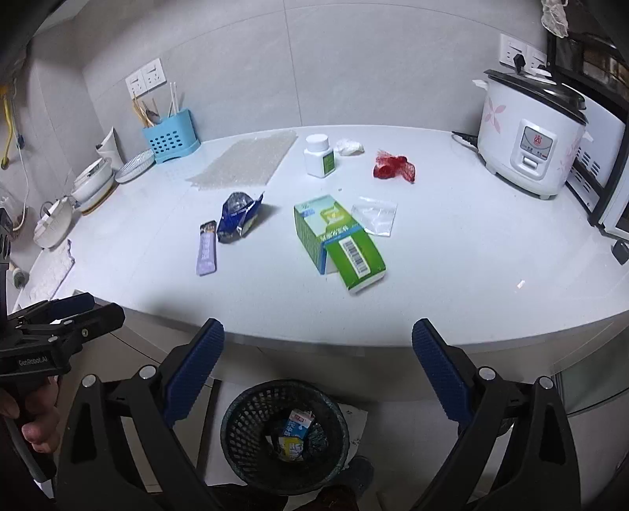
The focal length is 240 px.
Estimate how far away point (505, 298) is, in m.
0.22
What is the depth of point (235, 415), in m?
0.45
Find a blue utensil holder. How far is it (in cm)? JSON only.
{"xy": [170, 137], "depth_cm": 53.7}
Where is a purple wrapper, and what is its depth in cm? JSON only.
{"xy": [206, 251], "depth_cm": 31.3}
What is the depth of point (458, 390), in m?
0.06
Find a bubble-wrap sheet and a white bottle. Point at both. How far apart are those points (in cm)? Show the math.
Bubble-wrap sheet: at (247, 161), depth ≈ 47.8 cm
White bottle: at (319, 155), depth ≈ 36.9 cm
Offset in the image plane ≈ 16.2 cm
Depth offset = 47.8 − 36.9 = 10.9 cm
Total distance = √(offset in the image plane² + depth offset²) = √(16.2² + 10.9²) = 19.5 cm
